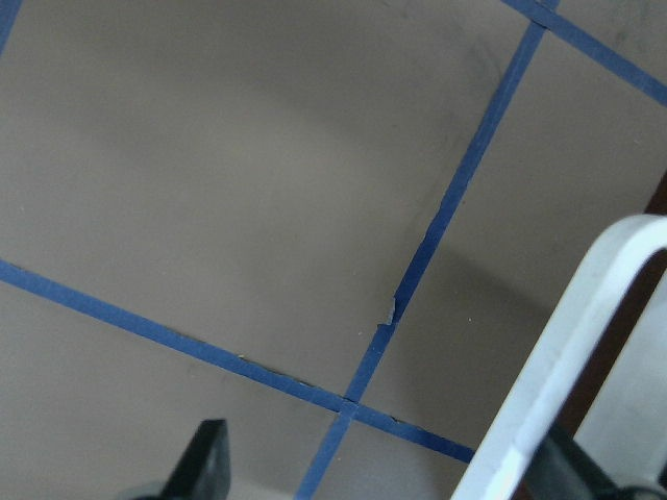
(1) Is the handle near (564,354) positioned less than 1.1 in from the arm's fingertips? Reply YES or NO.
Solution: NO
